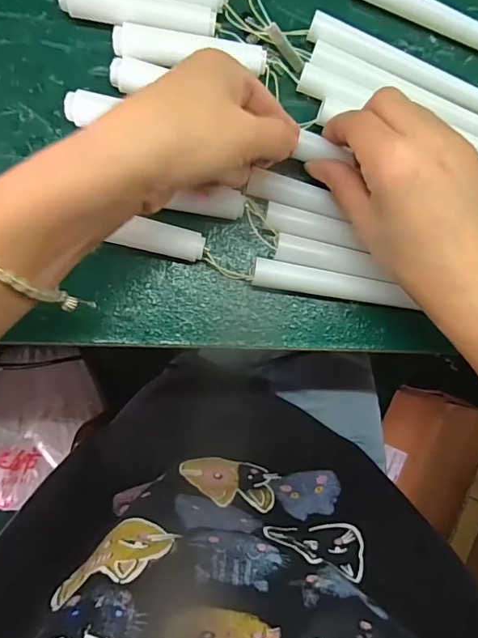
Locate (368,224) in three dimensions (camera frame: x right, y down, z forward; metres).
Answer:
(0.069, -0.050, 0.241)

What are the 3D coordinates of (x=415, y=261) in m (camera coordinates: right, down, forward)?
(0.088, -0.029, 0.226)

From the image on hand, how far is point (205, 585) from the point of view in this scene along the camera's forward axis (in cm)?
26.8

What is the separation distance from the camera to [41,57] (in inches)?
11.19

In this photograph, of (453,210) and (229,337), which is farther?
(229,337)

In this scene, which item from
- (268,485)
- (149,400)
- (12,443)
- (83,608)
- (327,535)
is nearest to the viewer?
(83,608)

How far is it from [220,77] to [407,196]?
0.10m

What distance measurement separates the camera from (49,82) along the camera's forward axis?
0.934 ft

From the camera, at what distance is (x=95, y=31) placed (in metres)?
0.29

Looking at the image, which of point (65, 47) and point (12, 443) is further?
point (12, 443)

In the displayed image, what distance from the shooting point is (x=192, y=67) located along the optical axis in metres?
0.21

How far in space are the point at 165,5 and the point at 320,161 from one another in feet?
0.42

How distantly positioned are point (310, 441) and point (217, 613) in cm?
23.3

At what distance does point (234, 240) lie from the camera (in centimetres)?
28.9

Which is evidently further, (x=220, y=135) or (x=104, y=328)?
(x=104, y=328)

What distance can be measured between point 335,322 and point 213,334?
0.08 metres

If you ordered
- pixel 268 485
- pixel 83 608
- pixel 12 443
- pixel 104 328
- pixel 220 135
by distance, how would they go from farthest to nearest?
pixel 12 443 > pixel 268 485 > pixel 104 328 > pixel 83 608 > pixel 220 135

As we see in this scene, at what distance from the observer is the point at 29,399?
91.6 centimetres

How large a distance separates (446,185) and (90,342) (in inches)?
8.28

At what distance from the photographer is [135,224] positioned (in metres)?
0.27

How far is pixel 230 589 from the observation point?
0.887 feet

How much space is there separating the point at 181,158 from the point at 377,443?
41.1cm

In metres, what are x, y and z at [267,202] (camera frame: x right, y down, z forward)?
(0.018, -0.070, 0.278)
